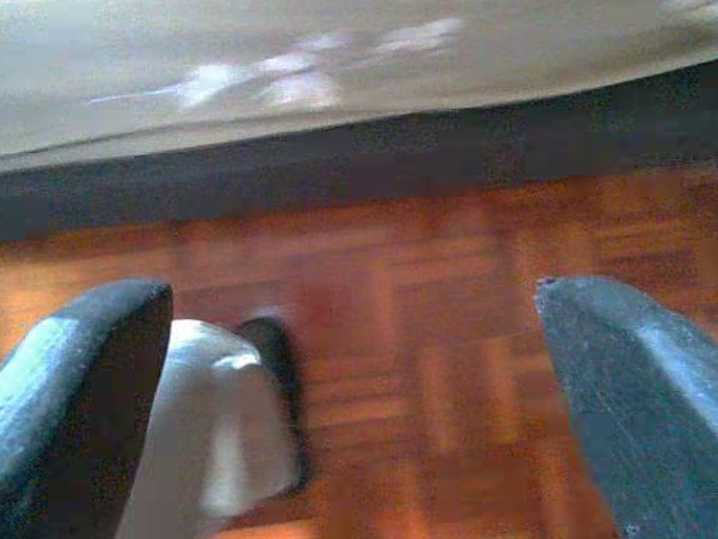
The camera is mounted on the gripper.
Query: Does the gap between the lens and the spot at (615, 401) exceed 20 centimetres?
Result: Nope.
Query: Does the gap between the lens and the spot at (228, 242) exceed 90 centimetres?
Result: Nope.
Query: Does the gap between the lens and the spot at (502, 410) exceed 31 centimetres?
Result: Yep.
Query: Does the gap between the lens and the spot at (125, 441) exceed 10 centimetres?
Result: Nope.
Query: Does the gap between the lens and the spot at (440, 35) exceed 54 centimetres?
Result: Nope.
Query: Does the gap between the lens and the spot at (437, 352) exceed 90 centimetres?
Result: Nope.
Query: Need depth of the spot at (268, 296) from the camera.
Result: 66.0 centimetres.
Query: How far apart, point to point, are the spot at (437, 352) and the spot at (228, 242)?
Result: 28.7 centimetres.
